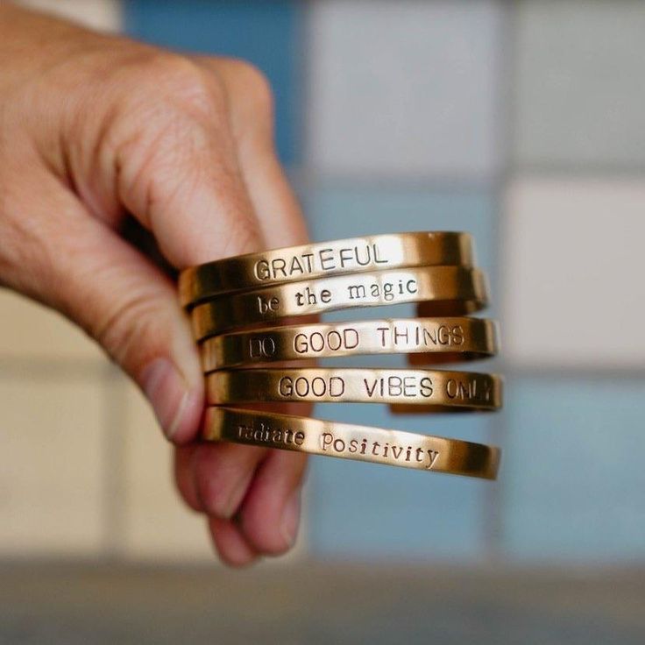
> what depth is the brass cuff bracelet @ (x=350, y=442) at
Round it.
From where the picture was taken, the brass cuff bracelet @ (x=350, y=442) is about 0.29 metres away.
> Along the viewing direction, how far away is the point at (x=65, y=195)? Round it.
In this image, the depth of the point at (x=65, y=195) is roughly 0.31 metres.
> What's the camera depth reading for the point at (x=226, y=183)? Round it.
Relative to the camera, the point at (x=226, y=183) sits at a depth of 0.30 metres.
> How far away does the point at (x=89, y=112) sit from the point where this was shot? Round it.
In camera coordinates, the point at (x=89, y=112) has a depth of 0.30 metres.
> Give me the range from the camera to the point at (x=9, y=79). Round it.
The point at (x=9, y=79) is at a depth of 0.31 metres.
